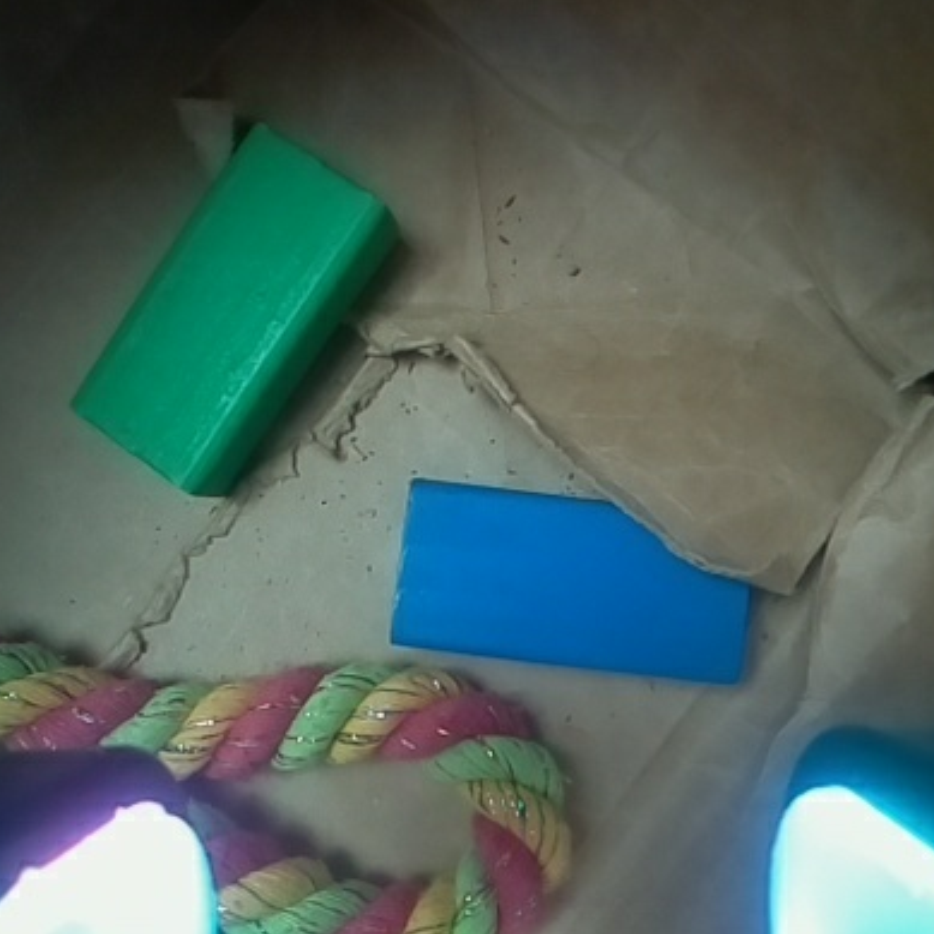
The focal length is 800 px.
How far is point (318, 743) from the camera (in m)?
0.135
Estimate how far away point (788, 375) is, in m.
0.145
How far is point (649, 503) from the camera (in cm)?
14.2
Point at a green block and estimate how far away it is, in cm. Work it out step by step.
Pixel: (284, 243)
Edges: (142, 456), (332, 171)
Size in the image = √((332 - 142)² + (456 - 171)²) = 343 px
Physical size ≈ 5.9 cm
Depth = focal length × physical size / size in the image = 800 × 5.9 / 343 = 13.8 cm
